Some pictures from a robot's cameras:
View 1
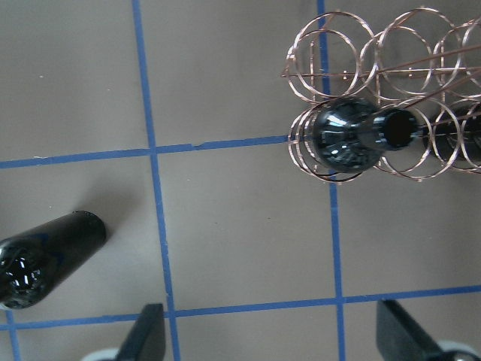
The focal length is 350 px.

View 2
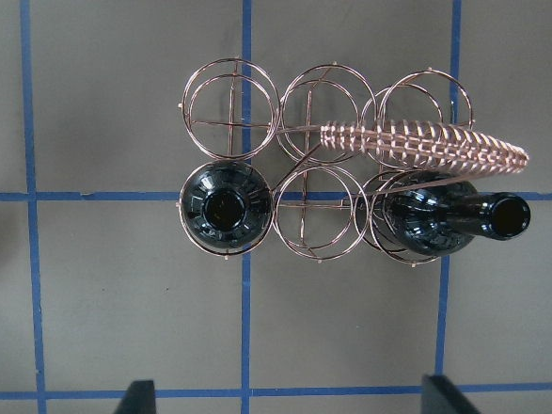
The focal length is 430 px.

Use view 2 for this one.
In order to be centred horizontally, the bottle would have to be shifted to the left.
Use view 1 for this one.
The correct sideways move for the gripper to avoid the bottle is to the right.
